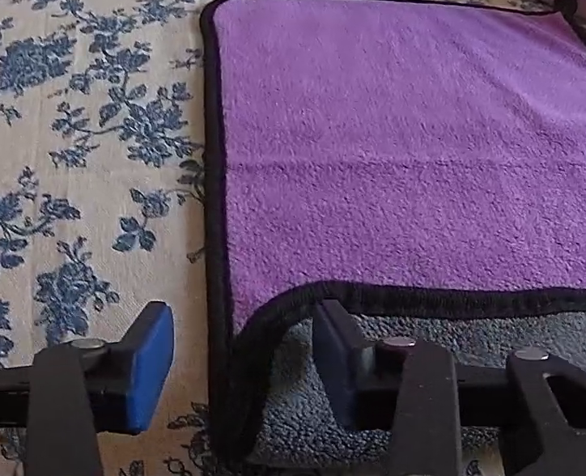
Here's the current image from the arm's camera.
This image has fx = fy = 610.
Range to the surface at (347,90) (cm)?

Close to 31.4cm.

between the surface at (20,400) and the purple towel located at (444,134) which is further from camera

The purple towel located at (444,134) is farther.

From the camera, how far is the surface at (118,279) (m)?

That's 0.213m.

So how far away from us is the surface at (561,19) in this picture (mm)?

422mm, roughly.

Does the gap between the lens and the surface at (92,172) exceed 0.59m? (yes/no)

no

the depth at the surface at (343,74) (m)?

About 0.325m from the camera.

